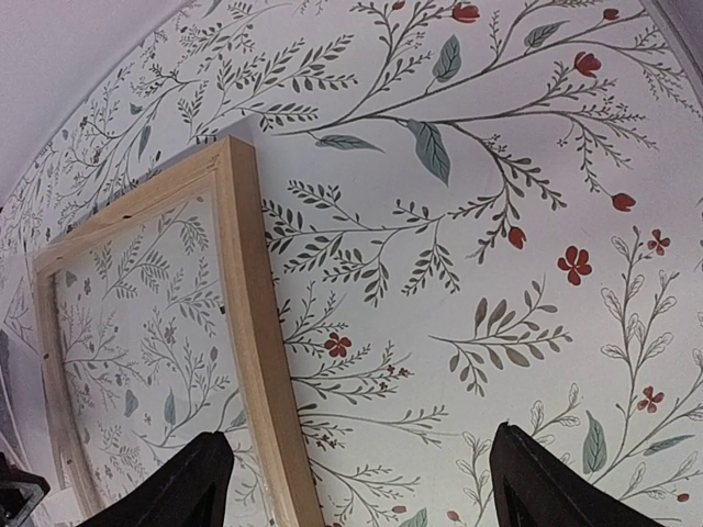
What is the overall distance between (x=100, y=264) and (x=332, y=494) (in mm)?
282

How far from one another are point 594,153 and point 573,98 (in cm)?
3.0

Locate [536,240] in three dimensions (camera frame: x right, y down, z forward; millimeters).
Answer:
(85, -10, 161)

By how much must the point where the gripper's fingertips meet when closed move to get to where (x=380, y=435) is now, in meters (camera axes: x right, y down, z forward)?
(0.013, 0.040, 0.093)

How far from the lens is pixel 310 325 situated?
0.205 metres

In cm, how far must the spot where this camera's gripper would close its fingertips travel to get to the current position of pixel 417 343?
9.4

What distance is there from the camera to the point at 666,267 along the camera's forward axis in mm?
134

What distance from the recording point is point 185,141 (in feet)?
0.833

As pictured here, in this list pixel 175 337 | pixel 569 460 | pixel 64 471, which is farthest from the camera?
pixel 64 471

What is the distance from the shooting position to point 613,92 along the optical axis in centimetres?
14.5

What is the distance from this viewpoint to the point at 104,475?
0.302 m

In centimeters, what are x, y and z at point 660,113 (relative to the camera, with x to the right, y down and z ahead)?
(15.5, -7.5, 13.4)

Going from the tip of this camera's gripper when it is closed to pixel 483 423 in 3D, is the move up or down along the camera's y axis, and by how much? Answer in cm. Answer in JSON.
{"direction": "down", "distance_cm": 2.7}

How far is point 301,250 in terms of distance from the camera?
0.209 m

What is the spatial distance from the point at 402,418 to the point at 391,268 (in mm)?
79

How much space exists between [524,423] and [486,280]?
7.3 cm

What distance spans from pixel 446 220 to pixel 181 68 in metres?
0.253

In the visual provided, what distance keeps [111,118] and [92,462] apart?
0.378 m

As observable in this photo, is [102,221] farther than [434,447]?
Yes

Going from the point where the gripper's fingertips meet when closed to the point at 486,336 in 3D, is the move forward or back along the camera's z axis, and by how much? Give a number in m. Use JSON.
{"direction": "forward", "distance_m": 0.075}

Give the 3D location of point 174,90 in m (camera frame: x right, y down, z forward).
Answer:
(-0.149, -0.143, 0.266)

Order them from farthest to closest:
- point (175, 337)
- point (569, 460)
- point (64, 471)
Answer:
point (64, 471), point (175, 337), point (569, 460)

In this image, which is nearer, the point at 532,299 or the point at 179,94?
the point at 532,299

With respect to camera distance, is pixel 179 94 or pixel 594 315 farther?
pixel 179 94

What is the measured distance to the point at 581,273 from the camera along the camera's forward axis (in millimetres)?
152

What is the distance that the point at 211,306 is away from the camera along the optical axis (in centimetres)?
23.4

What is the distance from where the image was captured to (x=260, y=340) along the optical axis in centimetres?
19.2
